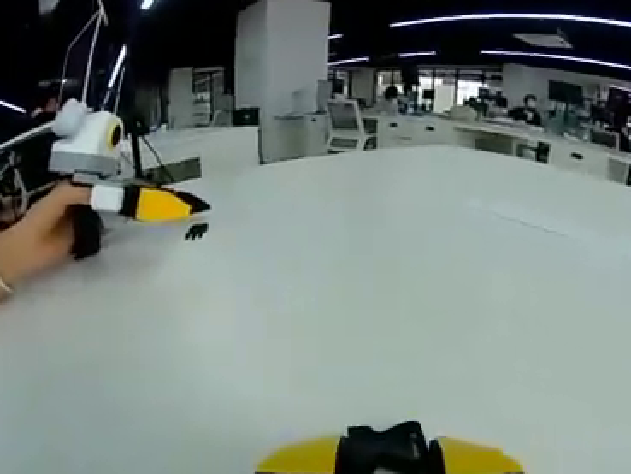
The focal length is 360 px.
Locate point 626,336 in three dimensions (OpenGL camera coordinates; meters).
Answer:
(0.189, -0.056, -0.152)

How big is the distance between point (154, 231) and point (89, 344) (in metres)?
0.205

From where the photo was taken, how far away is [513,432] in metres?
0.112

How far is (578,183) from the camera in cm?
60.8

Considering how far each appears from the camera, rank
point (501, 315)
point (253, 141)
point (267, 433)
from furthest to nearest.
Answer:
point (253, 141) > point (501, 315) > point (267, 433)

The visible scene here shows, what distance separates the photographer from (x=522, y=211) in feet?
1.296

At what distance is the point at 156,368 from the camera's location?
170 mm

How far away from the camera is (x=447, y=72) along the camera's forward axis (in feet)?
17.619

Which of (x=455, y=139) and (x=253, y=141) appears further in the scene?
(x=455, y=139)

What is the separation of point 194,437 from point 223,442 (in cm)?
1.4

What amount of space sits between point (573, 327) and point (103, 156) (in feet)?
1.339

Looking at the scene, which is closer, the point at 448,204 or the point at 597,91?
the point at 448,204

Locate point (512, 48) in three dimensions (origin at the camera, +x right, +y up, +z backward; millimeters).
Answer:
(2917, 3187, -4586)

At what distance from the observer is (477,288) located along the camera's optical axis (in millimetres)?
225

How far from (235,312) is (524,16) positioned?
5341 mm

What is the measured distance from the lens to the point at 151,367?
0.563ft

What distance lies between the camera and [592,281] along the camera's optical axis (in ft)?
0.724

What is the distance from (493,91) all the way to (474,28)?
3.803ft

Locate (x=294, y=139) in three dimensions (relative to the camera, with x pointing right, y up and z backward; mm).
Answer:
(-302, 1277, -4608)

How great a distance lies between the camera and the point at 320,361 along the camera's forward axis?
169 mm

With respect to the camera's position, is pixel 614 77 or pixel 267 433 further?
pixel 614 77

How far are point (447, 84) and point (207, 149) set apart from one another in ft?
16.515

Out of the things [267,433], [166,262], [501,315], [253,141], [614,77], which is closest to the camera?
[267,433]
